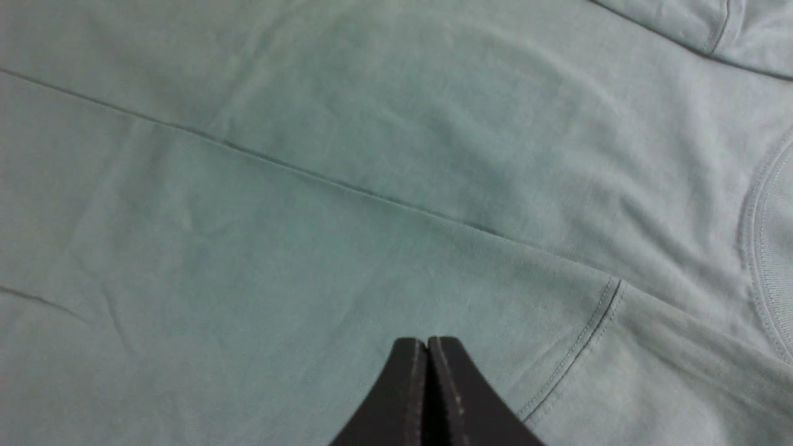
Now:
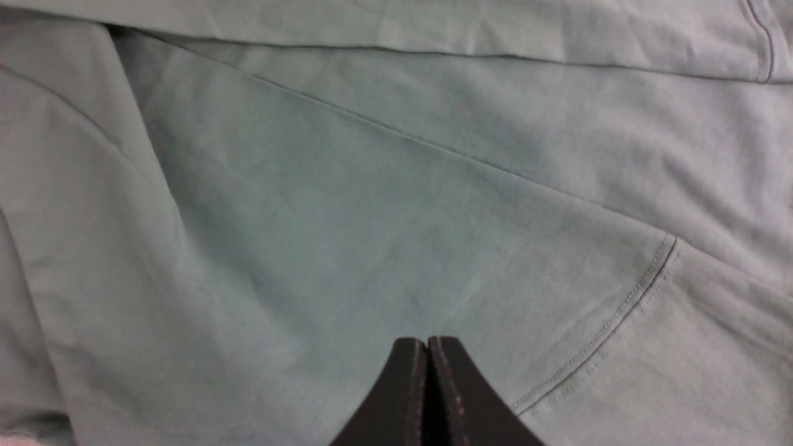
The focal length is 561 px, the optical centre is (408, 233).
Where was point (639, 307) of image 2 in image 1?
[589, 347]
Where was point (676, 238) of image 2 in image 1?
[620, 280]
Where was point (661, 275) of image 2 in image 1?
[607, 316]
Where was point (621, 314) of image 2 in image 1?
[572, 354]
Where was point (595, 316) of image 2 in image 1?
[548, 354]
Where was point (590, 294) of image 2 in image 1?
[543, 333]
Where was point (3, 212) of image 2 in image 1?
out of view
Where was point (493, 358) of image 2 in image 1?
hidden
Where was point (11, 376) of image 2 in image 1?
out of view
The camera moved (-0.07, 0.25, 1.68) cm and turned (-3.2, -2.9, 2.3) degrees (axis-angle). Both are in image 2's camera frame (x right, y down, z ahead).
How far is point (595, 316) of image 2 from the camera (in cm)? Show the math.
Match in image 1: (548, 354)
Lens distortion: small
Corrected for the turn = (548, 354) rotated by (3.2, 2.9, -2.3) degrees = (581, 317)
Disparity in x = 581 - 595 = -14 px
Pixels from centre = 581 - 408 = 173 px
Depth = (focal length * move right - pixels from centre * move ahead) / disparity = (561 * (-0.07) - 173 * 1.68) / (-14) = (-39.27 - 290.64) / (-14) = -329.91 / (-14) = 23.6 cm
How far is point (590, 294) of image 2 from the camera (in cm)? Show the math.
Match in image 1: (543, 333)
Lens distortion: small
Corrected for the turn = (543, 333) rotated by (3.2, 2.9, -2.3) degrees = (576, 296)
Disparity in x = 576 - 590 = -14 px
Pixels from centre = 576 - 408 = 168 px
Depth = (focal length * move right - pixels from centre * move ahead) / disparity = (561 * (-0.07) - 168 * 1.68) / (-14) = (-39.27 - 282.24) / (-14) = -321.51 / (-14) = 23.0 cm
